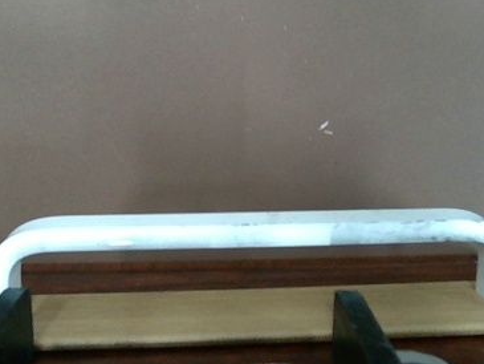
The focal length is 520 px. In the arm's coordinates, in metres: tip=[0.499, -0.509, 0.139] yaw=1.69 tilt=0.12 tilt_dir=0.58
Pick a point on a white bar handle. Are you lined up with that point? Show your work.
White bar handle: at (250, 233)
Spot straight below the gripper: (181, 313)
Offset right in the picture: about 0.023 m
Offset up in the picture: about 0.026 m
Picture right, in the arm's axes = (cos(yaw), sin(yaw)) = (cos(1.69), sin(1.69)) = (-0.119, 0.993)
Picture up, in the arm's axes = (-sin(yaw), cos(yaw)) = (-0.993, -0.119)
Move = offset right * picture right + offset up * picture up = 0.023 * (-0.119, 0.993) + 0.026 * (-0.993, -0.119) = (-0.029, 0.020) m
New position = tip + move = (0.499, -0.509) + (-0.029, 0.020) = (0.470, -0.489) m
Distance to move = sqrt((-0.029)^2 + 0.020^2) = 0.035 m
Lined up (within 0.02 m)? 0.035 >= 0.02, so no
